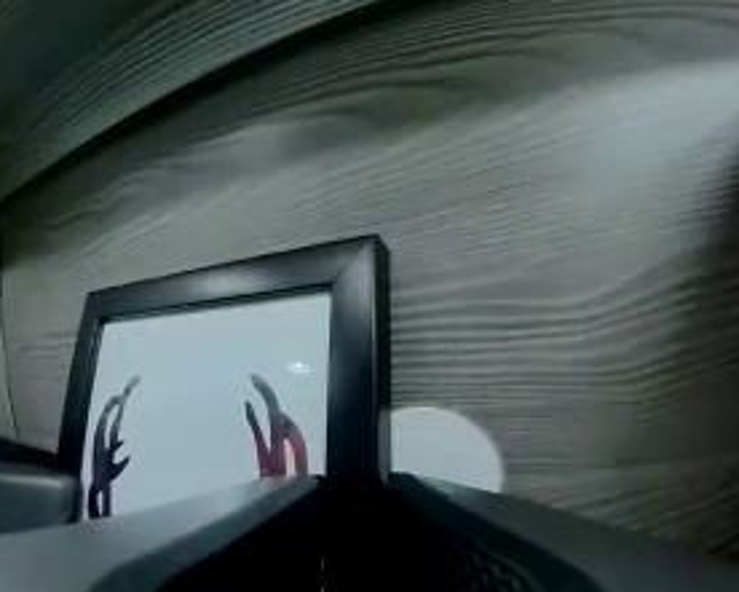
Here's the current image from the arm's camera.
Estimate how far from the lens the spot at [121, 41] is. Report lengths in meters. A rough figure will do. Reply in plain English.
The spot at [121, 41] is at a depth of 0.16 meters.

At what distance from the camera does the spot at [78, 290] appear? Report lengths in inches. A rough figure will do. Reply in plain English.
The camera sees the spot at [78, 290] at a depth of 8 inches.

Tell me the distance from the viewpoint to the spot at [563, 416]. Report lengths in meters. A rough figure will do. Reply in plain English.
From the viewpoint of this photo, the spot at [563, 416] is 0.12 meters away.

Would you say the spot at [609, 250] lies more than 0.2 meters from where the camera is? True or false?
False.

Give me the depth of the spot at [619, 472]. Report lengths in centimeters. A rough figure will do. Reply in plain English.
In camera coordinates, the spot at [619, 472] has a depth of 11 centimeters.

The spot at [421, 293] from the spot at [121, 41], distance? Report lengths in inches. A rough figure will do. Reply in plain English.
The direct distance between the spot at [421, 293] and the spot at [121, 41] works out to 8 inches.

